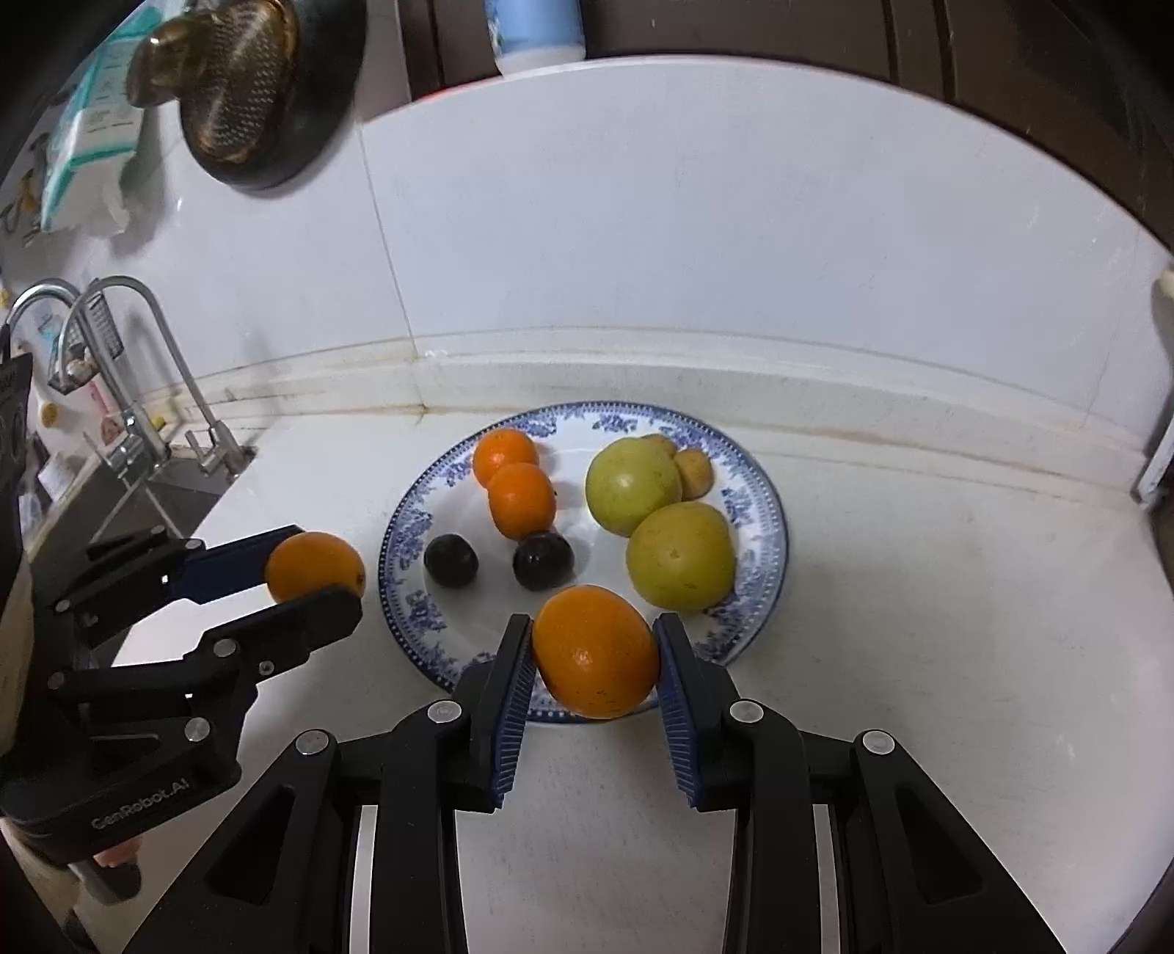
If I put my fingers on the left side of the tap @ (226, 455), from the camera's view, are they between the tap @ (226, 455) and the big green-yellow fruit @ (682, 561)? no
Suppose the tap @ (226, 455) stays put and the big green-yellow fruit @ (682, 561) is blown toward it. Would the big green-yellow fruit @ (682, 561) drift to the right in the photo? no
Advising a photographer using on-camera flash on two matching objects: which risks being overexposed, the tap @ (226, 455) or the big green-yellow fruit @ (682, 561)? the big green-yellow fruit
